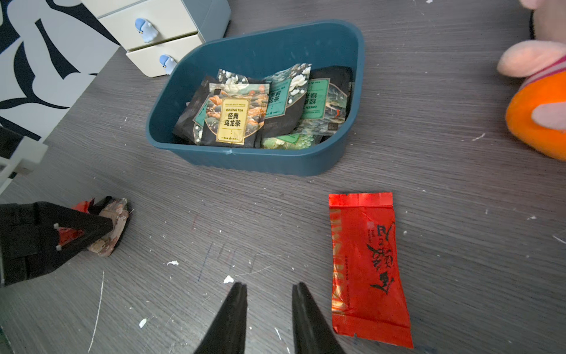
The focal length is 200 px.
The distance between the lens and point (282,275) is 19 cm.
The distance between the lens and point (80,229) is 23 cm.
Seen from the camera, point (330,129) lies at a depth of 20 cm.
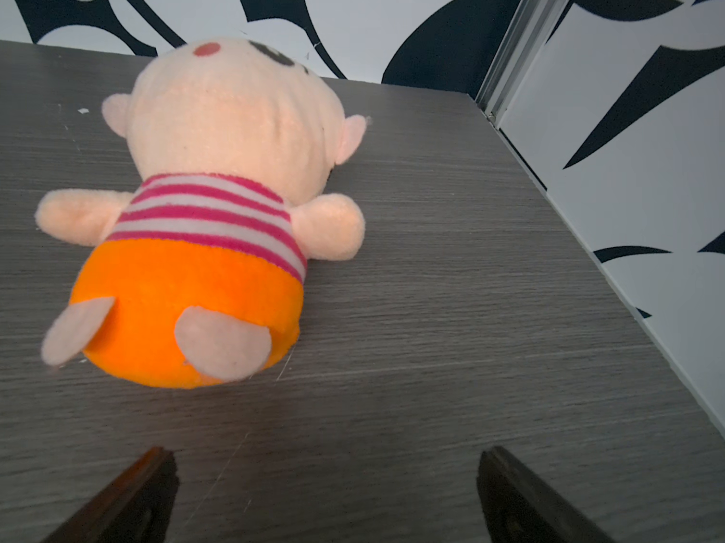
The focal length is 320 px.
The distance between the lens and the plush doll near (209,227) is 12 cm.
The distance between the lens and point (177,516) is 12 cm.
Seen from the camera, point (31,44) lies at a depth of 31 cm.
